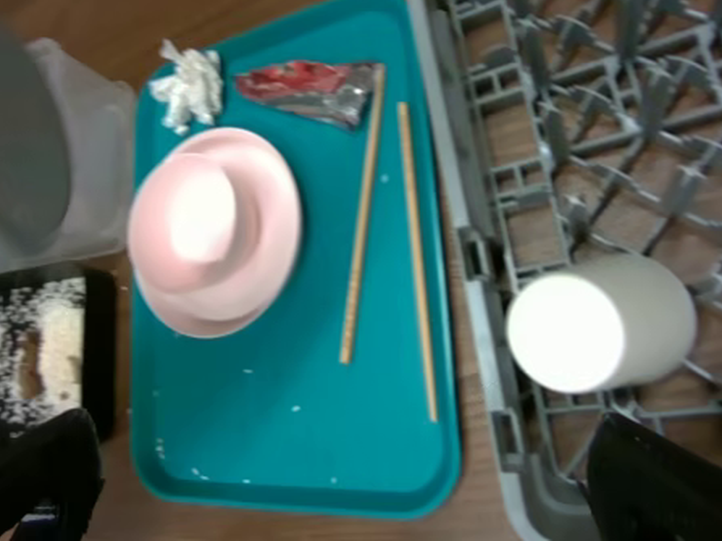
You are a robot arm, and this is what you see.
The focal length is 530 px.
how far is the white cup at (601, 317) off the gripper centerline, left or right in cm?
Right by 11.5 centimetres.
From the gripper's perspective, how far above or below its aim is the grey dish rack at (685, 97) in cm?
Up by 2.2 centimetres.
Would the hand remain short of the grey dish rack at (685, 97) following a 20 centimetres forward move along its axis? True or false?
True.
Lateral shift needed to align the end effector with the grey dish rack at (685, 97) in cm?
Right by 21.4 centimetres.
After a 7.2 centimetres push forward along its pointing axis, is the end effector still shy of the white cup at (601, 317)? True or false?
True.
